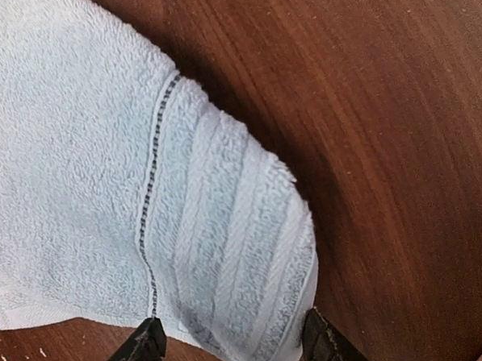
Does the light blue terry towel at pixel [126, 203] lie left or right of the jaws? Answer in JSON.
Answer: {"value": "left"}
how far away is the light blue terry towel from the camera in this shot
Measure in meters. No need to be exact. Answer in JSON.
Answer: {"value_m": 0.10}
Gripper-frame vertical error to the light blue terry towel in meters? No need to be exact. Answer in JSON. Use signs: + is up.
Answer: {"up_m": 0.04}
